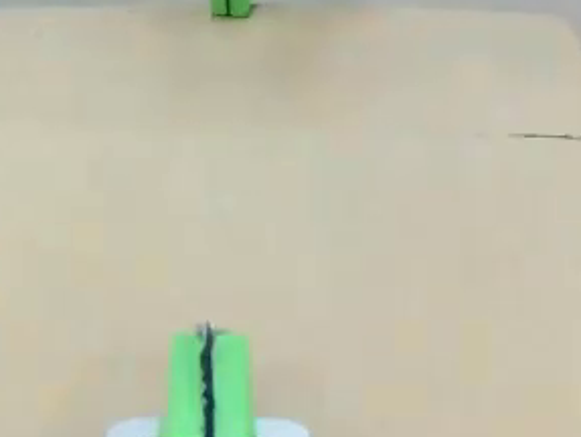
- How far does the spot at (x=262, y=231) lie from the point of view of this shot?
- 21.2 centimeters
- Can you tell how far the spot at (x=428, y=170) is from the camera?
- 23.6 centimeters
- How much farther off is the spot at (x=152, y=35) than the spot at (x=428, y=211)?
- 9.1 centimeters
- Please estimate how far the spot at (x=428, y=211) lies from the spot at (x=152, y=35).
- 15.9 centimeters
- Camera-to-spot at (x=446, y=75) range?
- 29.4 centimeters
